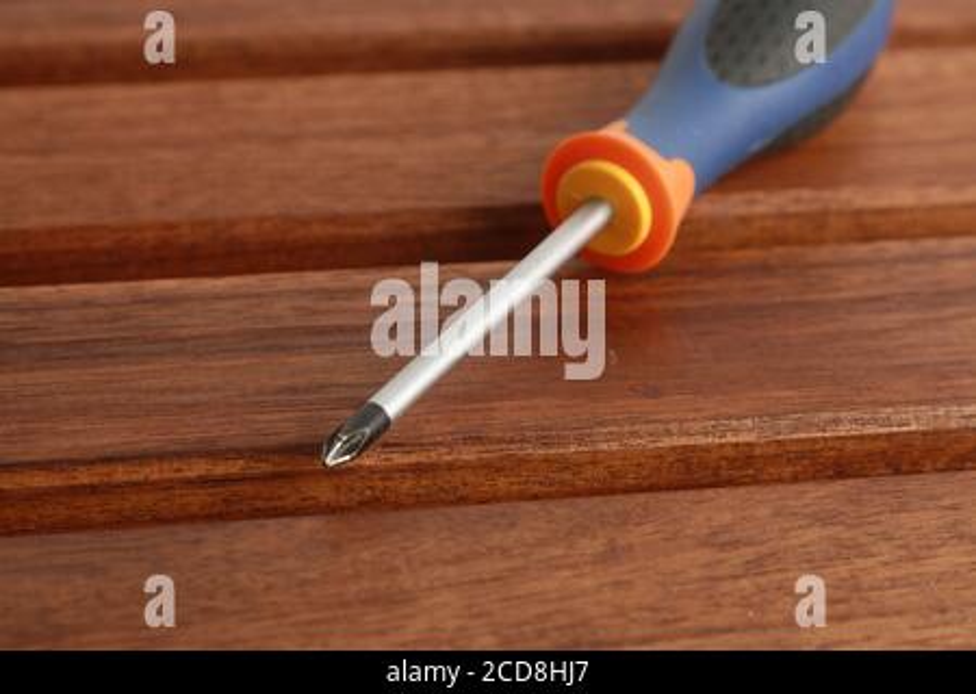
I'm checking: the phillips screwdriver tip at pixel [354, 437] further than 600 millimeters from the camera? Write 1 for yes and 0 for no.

0

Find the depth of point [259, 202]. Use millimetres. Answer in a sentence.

Point [259, 202] appears at a camera distance of 520 millimeters.

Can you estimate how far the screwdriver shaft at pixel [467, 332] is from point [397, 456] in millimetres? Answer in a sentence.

Point [397, 456] and the screwdriver shaft at pixel [467, 332] are 30 millimeters apart.

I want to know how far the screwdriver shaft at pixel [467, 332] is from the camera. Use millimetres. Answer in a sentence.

The camera sees the screwdriver shaft at pixel [467, 332] at a depth of 454 millimeters.

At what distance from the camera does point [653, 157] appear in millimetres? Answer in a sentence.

Point [653, 157] lies at roughly 495 millimeters from the camera.

